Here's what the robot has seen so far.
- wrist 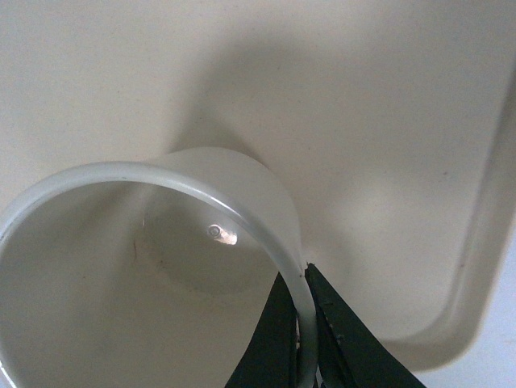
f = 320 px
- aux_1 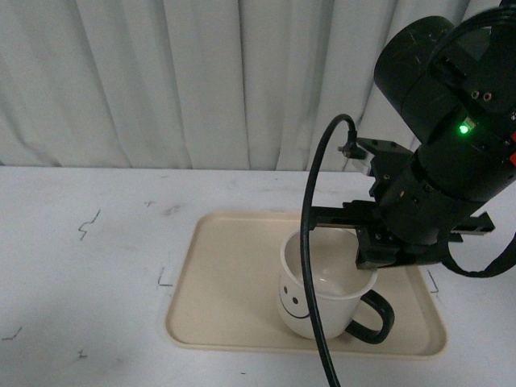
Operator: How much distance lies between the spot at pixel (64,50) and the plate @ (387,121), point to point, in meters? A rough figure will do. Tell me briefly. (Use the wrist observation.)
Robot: Best guess: 0.17 m.
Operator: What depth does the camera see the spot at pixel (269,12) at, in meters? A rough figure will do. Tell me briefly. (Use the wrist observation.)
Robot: About 0.15 m from the camera.
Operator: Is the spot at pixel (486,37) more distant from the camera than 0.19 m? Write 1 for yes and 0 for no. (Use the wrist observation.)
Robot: 0
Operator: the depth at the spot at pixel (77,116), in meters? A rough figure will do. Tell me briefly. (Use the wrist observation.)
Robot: Its depth is about 0.17 m.
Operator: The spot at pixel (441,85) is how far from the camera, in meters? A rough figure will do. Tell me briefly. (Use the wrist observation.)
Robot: The spot at pixel (441,85) sits about 0.14 m away.
